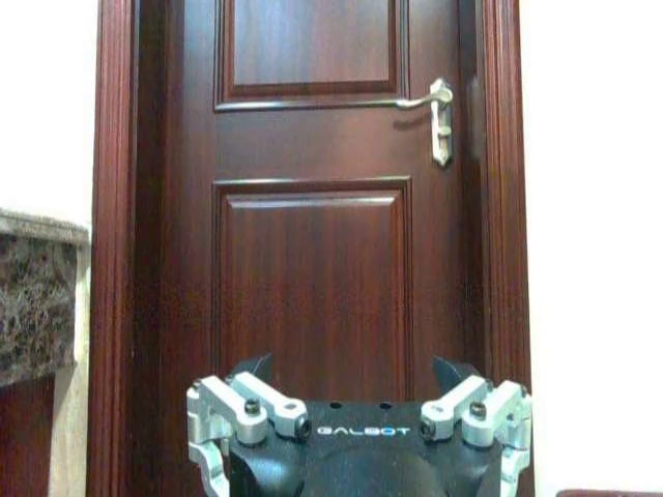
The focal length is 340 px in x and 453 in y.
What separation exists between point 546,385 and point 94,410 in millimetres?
834

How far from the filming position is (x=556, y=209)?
63.6 centimetres

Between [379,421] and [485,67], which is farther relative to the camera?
[485,67]

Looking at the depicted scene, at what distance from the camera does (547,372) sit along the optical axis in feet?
2.018

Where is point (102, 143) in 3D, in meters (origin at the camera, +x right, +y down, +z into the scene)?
(-0.458, -0.156, 0.649)

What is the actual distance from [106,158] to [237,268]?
0.297 metres

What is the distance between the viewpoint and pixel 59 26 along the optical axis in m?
0.689

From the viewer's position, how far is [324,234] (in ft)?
2.448

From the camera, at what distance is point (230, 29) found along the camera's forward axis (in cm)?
78.2

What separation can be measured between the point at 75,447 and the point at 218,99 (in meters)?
0.600

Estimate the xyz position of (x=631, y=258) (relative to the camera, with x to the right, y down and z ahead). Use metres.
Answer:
(0.549, 0.011, 0.626)

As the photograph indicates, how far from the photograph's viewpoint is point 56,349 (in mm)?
594

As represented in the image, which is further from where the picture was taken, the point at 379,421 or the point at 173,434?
the point at 173,434

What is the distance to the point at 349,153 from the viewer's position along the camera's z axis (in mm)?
756

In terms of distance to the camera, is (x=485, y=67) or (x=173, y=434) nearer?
(x=485, y=67)

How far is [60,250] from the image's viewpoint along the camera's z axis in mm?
600

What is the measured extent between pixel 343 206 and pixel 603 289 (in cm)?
51.5

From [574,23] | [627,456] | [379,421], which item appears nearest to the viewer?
[379,421]

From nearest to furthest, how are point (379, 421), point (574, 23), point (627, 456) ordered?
1. point (379, 421)
2. point (627, 456)
3. point (574, 23)

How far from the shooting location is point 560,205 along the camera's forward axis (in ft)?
2.088

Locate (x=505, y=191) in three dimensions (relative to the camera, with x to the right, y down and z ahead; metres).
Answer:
(0.312, -0.083, 0.626)

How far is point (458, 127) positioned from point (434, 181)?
0.102 m

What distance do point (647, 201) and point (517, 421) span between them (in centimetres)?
71.4
